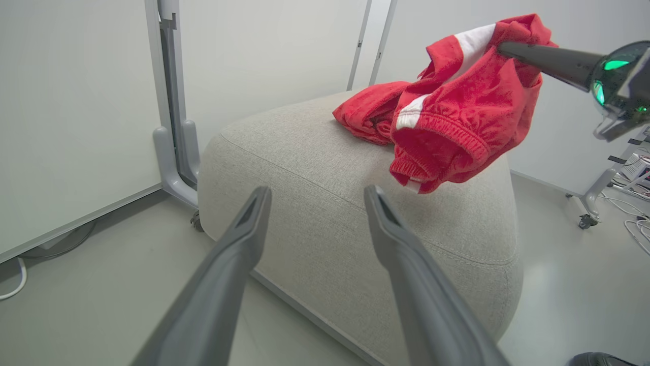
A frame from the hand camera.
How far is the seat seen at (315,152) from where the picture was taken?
That's 15.5 inches.
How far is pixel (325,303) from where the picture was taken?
That's 15.2 inches.
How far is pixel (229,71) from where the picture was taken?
That's 29.1 inches.
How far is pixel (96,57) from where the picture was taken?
That's 17.8 inches.
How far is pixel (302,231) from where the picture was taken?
That's 14.1 inches.
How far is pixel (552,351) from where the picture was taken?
That's 21.0 inches.
